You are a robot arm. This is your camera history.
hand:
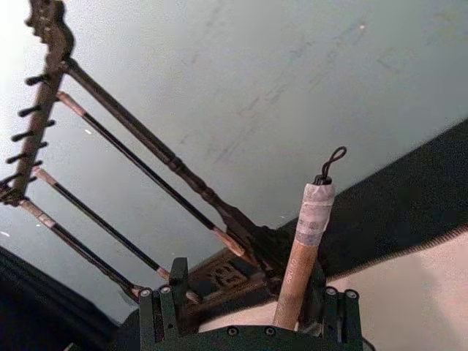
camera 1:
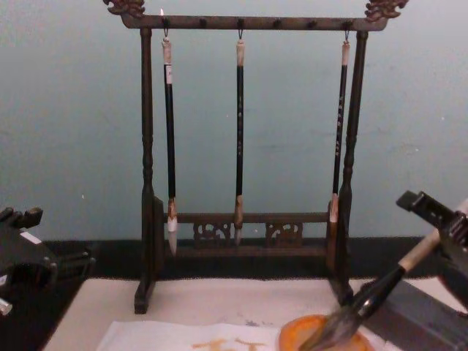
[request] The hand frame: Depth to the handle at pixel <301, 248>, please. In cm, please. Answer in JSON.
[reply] {"answer_cm": 16.4}
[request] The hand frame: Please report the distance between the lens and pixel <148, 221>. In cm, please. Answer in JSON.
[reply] {"answer_cm": 61.8}
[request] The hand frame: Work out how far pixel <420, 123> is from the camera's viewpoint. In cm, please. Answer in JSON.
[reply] {"answer_cm": 34.1}
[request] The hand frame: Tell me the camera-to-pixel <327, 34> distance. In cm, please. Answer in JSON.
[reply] {"answer_cm": 32.0}
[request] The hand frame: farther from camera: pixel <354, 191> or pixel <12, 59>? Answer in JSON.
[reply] {"answer": "pixel <12, 59>"}
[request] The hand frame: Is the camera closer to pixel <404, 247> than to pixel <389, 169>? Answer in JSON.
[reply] {"answer": true}
